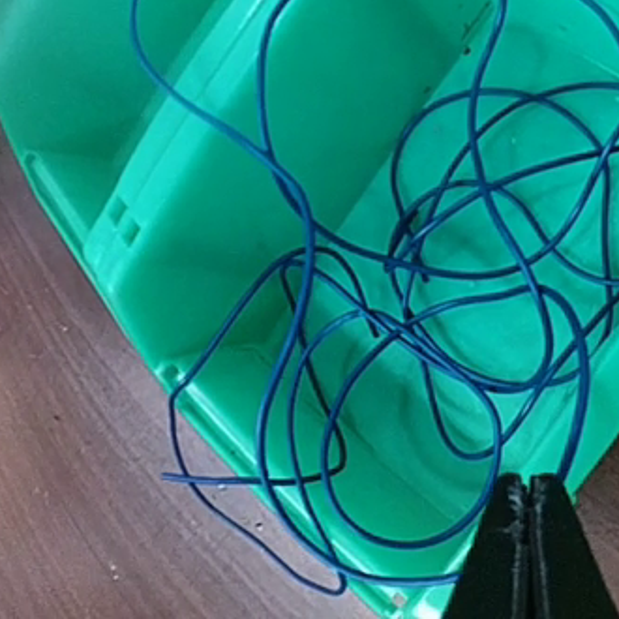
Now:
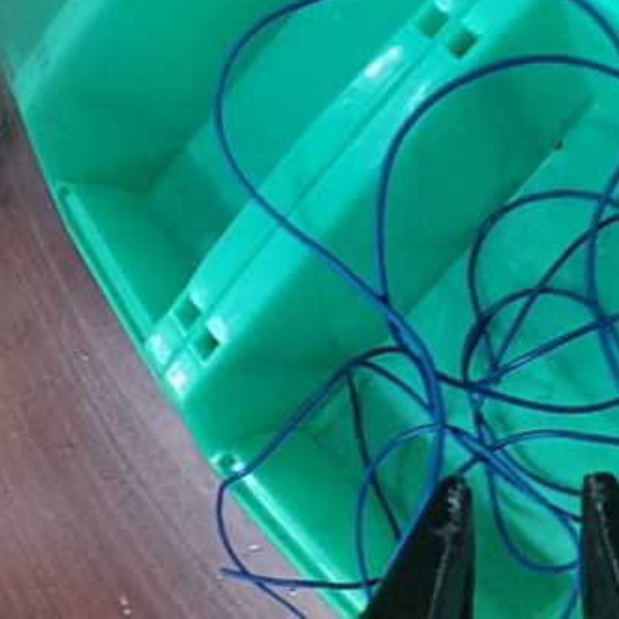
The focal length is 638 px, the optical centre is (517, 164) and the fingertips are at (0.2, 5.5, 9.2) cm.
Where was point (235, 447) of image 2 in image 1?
[179, 358]
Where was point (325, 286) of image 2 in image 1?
[245, 179]
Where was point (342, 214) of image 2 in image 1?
[238, 90]
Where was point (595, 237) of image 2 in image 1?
[500, 124]
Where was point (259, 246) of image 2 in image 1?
[173, 133]
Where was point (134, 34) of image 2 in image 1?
[80, 3]
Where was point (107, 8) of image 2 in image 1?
out of view
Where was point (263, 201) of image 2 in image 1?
[176, 94]
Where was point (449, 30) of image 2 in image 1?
out of view
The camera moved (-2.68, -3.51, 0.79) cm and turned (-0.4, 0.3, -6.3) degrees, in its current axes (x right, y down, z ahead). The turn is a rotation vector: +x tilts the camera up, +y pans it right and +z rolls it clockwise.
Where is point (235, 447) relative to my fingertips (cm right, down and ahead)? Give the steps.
In image 1: (179, 358)
Lens distortion: too large to triangulate
Estimated depth ≈ 15.7 cm
Right of the camera ≈ -8.0 cm
Down from the camera ≈ 8.1 cm
From the fingertips = (right, down, depth) − fingertips = (-8.0, 8.1, 15.7) − (0.2, 5.5, 9.2) = (-8.2, 2.6, 6.5) cm
Is that point where the fingertips would close? no
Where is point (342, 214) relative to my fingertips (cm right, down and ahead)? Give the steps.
In image 1: (238, 90)
Lens distortion: large, but it mostly cancels out here
Without the rotation = (238, 90) rotated by (0.4, -0.3, 6.3) degrees = (244, 55)
Parallax in y = 55 − 214 = -159 px
Pixels from centre = 55 − 164 = -109 px
Depth = (focal length × move down − pixels from centre × move ahead) / parallax = (638 × (-3.51) − (-109) × 0.79) / (-159) = (-2239.38 − (-86.11)) / (-159) = -2153.27 / (-159) = 13.5 cm
Right of the camera = (x − centre x) × depth / focal length = (342 − 517) × 13.5 / 638 = -3.7 cm
Down from the camera = (y − centre y) × depth / focal length = (214 − 164) × 13.5 / 638 = 1.1 cm
From the fingertips = (right, down, depth) − fingertips = (-3.7, 1.1, 13.5) − (0.2, 5.5, 9.2) = (-3.9, -4.4, 4.3) cm
Is that point where the fingertips would close? no
